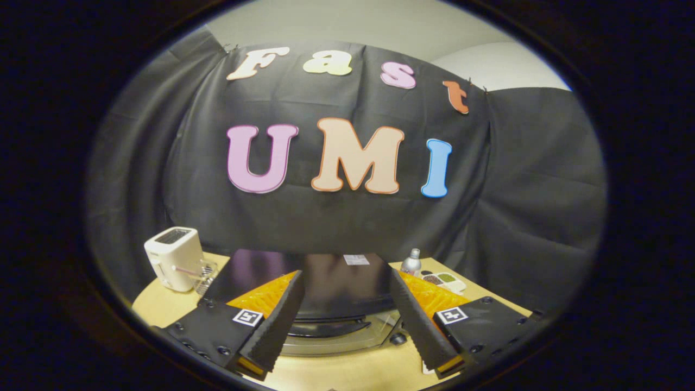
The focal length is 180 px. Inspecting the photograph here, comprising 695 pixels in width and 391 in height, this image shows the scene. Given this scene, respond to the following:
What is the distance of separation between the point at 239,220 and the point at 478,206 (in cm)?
120.5

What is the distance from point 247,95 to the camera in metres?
0.520

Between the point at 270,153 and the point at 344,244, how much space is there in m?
0.504

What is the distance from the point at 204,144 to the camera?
1.695 ft

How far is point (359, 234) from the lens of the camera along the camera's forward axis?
716mm

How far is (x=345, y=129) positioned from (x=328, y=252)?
56.7 centimetres

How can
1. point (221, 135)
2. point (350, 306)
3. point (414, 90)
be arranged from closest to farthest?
1. point (350, 306)
2. point (221, 135)
3. point (414, 90)

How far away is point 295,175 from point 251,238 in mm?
339

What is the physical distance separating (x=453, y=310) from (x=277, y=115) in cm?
75.9

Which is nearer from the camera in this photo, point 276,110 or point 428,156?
point 276,110

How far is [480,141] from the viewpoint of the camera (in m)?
0.765

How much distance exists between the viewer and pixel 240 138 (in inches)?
21.82

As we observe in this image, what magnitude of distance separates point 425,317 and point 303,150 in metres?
0.656

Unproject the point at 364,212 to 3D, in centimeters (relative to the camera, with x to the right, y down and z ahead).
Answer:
(5.5, 4.2, 70.5)

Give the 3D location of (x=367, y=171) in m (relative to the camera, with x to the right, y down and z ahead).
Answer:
(0.066, -0.140, 0.680)

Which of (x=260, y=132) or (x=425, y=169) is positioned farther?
(x=425, y=169)

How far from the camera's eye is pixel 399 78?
0.640 metres

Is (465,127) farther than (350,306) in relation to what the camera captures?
Yes

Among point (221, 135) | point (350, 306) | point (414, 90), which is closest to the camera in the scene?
point (350, 306)

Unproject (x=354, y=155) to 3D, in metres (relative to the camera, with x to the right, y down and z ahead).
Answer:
(0.015, -0.206, 0.655)

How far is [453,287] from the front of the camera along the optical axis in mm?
459

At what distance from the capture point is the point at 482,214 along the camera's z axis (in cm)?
80.4

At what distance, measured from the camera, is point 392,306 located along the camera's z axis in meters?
0.202
